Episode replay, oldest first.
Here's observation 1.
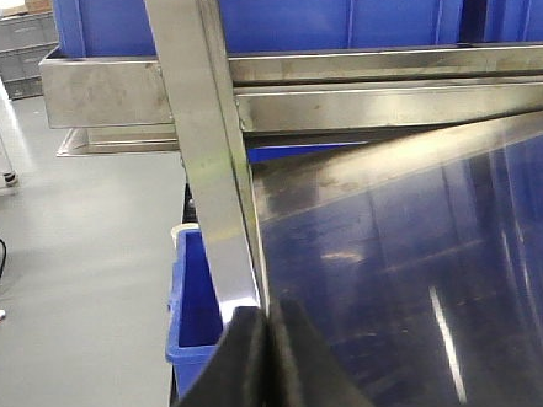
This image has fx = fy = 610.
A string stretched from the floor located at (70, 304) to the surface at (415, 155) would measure 166.1 centimeters.
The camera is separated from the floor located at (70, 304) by 199.4 centimeters.
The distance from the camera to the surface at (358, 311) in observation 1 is 38.2 centimeters.
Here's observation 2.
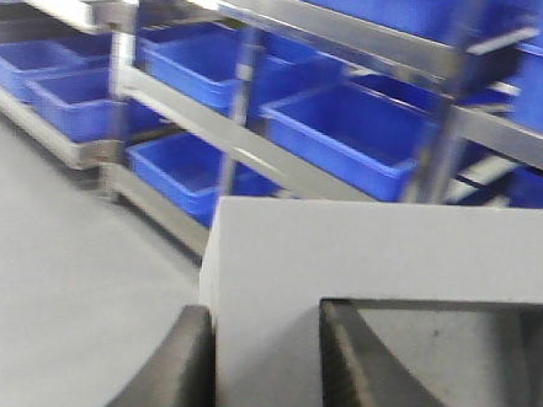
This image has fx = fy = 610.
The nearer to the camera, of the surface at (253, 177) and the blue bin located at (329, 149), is the blue bin located at (329, 149).
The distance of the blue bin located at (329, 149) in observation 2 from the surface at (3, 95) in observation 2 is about 185.7 centimeters.
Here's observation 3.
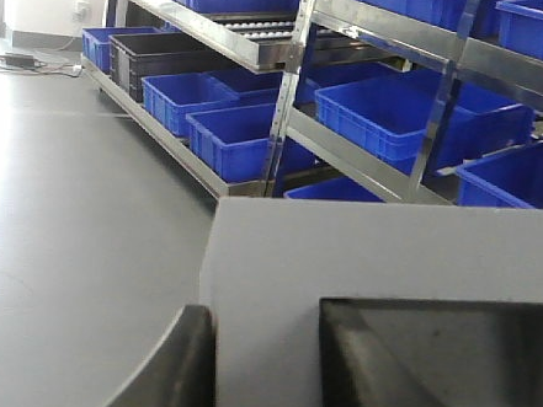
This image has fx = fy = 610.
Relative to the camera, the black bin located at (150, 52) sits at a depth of 316.3 centimeters.
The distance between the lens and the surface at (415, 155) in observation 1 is 58.3 centimeters.
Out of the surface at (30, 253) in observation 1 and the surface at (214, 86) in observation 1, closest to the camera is the surface at (214, 86) in observation 1.
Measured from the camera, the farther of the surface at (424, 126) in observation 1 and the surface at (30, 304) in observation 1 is the surface at (30, 304) in observation 1.
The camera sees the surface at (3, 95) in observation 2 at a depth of 278.7 centimeters.
